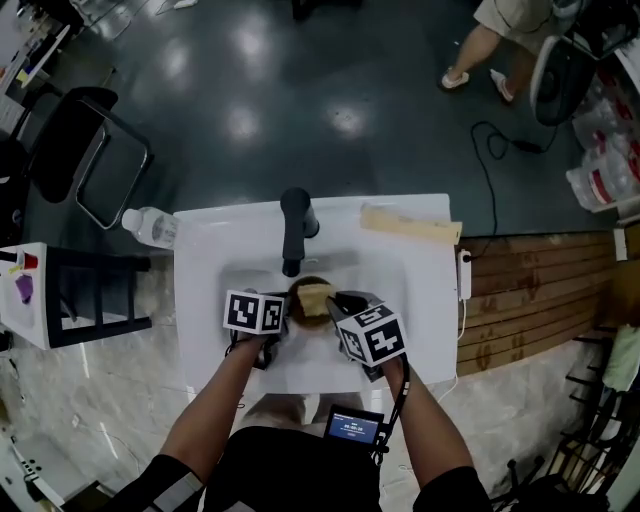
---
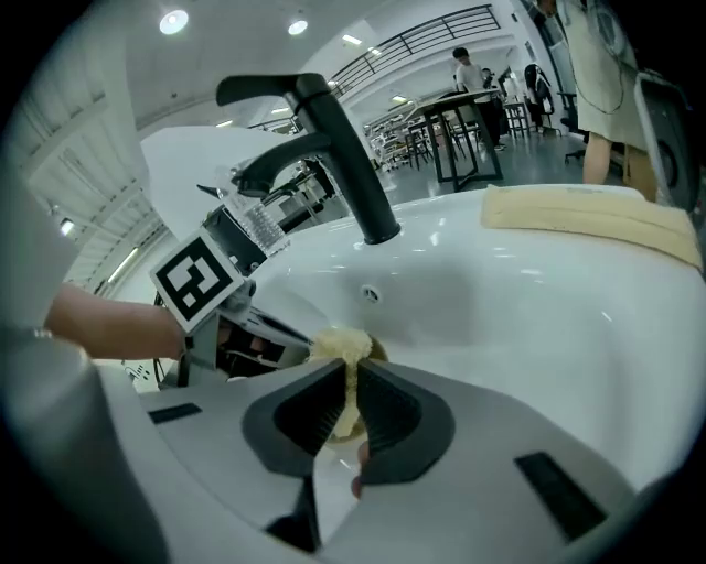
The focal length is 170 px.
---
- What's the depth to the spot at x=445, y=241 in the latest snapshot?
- 131 millimeters.
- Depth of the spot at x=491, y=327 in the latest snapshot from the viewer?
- 81 millimeters.
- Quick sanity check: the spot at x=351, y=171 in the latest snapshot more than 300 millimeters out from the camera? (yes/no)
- No.
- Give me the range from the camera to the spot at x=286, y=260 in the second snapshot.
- 295 millimeters.
